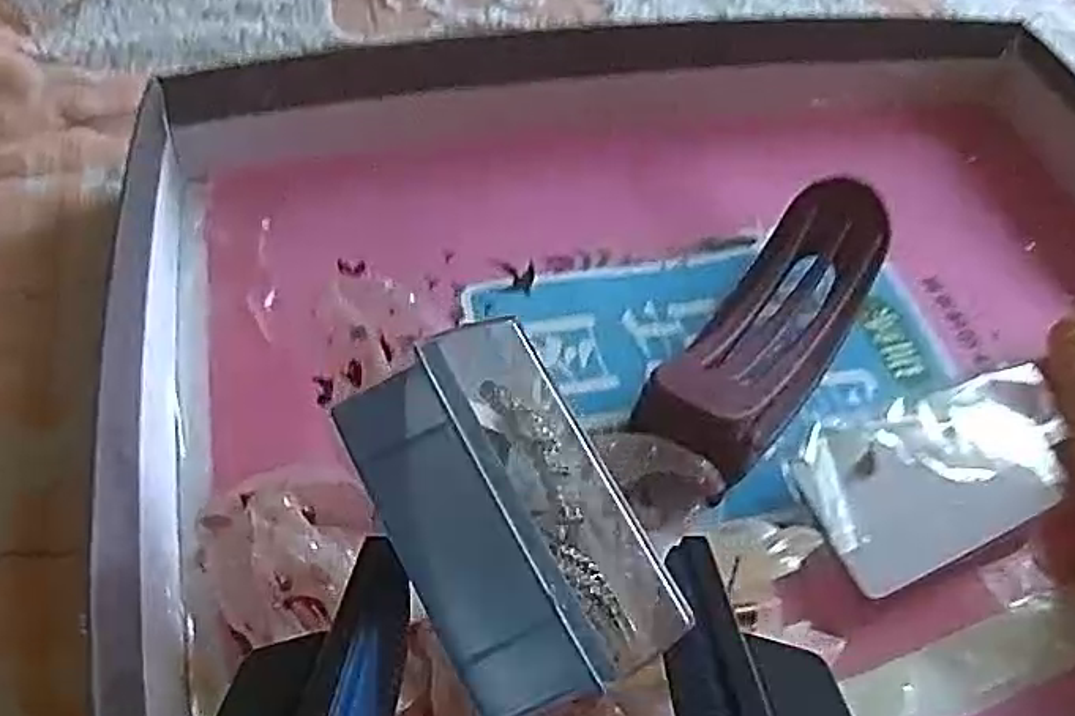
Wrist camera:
1. Planning a pinch grasp on the dark red hair clip at x=785, y=327: how wide is it? Round it. Answer in a sentence.
Edge to edge, the dark red hair clip at x=785, y=327 spans 3 centimeters.
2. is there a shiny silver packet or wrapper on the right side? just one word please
yes
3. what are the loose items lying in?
they're in a shallow open box or tray with a pink bottom.
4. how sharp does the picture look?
it's fairly soft and a bit blurry, with fine details smeared.
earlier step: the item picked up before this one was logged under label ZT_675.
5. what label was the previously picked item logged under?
it was logged under ZT_675.
